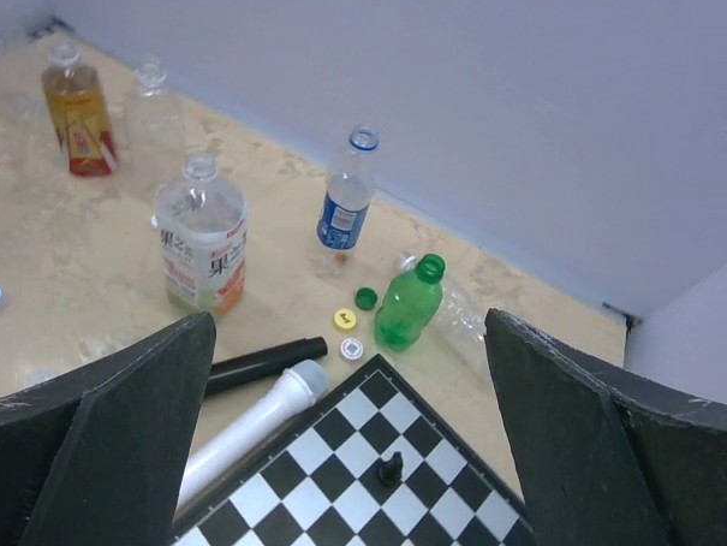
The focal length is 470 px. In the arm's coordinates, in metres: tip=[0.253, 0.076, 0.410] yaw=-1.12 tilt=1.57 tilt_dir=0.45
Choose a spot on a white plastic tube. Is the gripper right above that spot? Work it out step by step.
White plastic tube: pixel (303, 383)
Spot straight below the gripper: (265, 540)
Offset right in the image ≈ 0.021 m
Offset up in the image ≈ 0.142 m
Image right, in the arm's axes = (cos(yaw), sin(yaw)) = (cos(-1.12), sin(-1.12)) = (0.436, -0.900)
Image up, in the arm's axes = (-sin(yaw), cos(yaw)) = (0.900, 0.436)
Move = offset right · image right + offset up · image up = 0.021 · (0.436, -0.900) + 0.142 · (0.900, 0.436) = (0.137, 0.043) m
Goal = tip + move = (0.253, 0.076) + (0.137, 0.043) = (0.390, 0.119) m
Length of the move = √(0.137² + 0.043²) = 0.144 m
Lined up (within 0.02 m)? 0.144 ≥ 0.02, so no
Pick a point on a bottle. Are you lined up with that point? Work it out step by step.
Bottle: pixel (202, 212)
Spot straight below the gripper: (265, 540)
Offset right in the image ≈ -0.096 m
Offset up in the image ≈ 0.232 m
Image right, in the arm's axes = (cos(yaw), sin(yaw)) = (cos(-1.12), sin(-1.12)) = (0.436, -0.900)
Image up, in the arm's axes = (-sin(yaw), cos(yaw)) = (0.900, 0.436)
Move = offset right · image right + offset up · image up = -0.096 · (0.436, -0.900) + 0.232 · (0.900, 0.436) = (0.167, 0.188) m
Goal = tip + move = (0.253, 0.076) + (0.167, 0.188) = (0.420, 0.264) m
Length of the move = √(0.167² + 0.188²) = 0.251 m
Lined up (within 0.02 m)? 0.251 ≥ 0.02, so no
